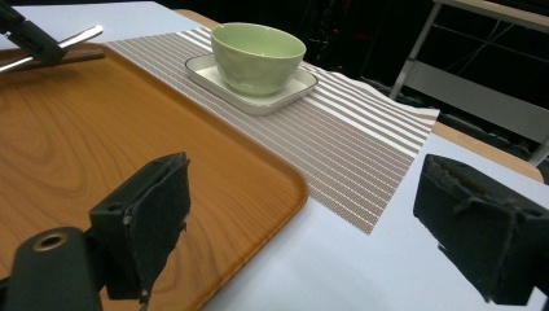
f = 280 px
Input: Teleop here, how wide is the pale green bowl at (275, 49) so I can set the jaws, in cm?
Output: 10.3cm
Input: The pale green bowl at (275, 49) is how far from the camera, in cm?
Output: 40.2cm
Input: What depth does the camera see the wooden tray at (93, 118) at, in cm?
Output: 27.5cm
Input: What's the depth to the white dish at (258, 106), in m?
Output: 0.333m
